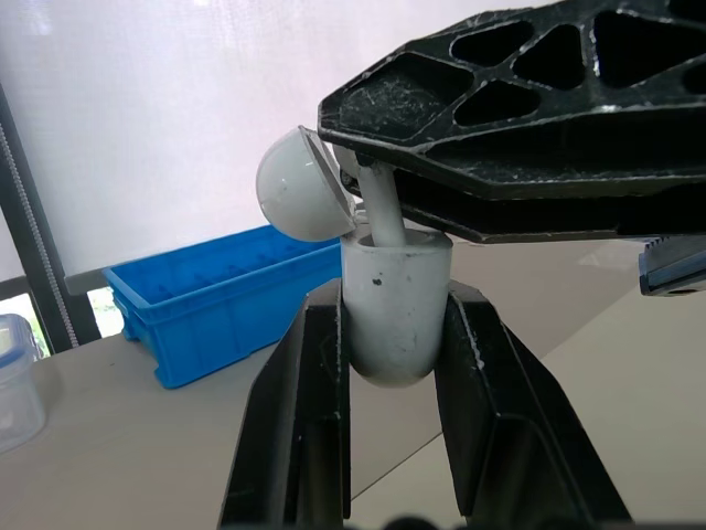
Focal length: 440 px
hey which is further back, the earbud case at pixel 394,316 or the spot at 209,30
spot at 209,30

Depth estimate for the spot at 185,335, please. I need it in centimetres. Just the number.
41.1

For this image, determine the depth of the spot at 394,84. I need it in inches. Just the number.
2.6

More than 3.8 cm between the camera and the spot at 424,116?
Yes.

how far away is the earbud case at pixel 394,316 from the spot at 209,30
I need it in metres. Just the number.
0.789

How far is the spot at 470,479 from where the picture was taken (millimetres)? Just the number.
65

